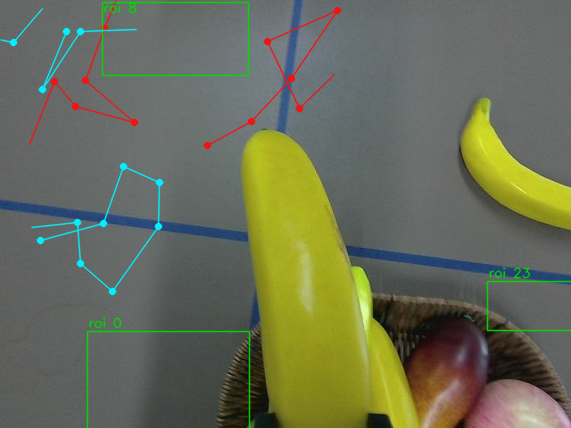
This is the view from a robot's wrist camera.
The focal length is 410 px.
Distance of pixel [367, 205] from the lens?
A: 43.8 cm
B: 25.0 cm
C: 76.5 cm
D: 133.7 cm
A: 43.8 cm
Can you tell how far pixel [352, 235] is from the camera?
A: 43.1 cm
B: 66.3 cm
A: 43.1 cm
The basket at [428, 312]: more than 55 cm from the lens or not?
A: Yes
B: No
B: No
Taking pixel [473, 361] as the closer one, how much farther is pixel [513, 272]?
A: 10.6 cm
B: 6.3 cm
A: 10.6 cm
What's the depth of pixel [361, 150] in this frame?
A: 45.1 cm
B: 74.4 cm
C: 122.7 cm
A: 45.1 cm
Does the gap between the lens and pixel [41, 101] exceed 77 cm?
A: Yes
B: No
B: No
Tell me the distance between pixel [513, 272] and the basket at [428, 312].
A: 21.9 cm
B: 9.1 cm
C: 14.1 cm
C: 14.1 cm
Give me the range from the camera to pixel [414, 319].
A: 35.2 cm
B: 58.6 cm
A: 35.2 cm
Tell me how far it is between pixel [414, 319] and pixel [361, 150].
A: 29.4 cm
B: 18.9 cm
B: 18.9 cm
